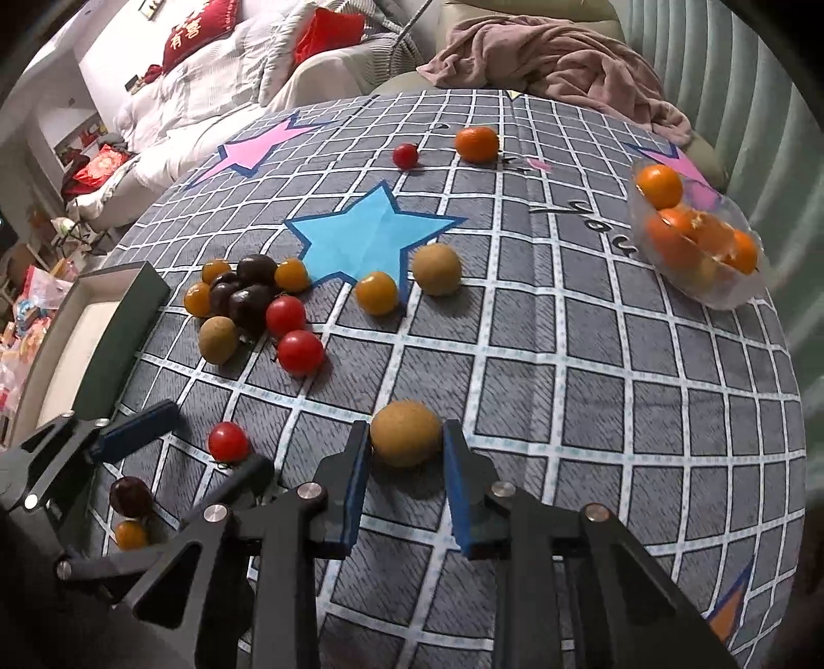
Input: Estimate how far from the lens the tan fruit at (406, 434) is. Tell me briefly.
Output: Roughly 0.106m from the viewpoint.
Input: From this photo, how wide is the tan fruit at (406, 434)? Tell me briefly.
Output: Around 0.026m, I'd say.
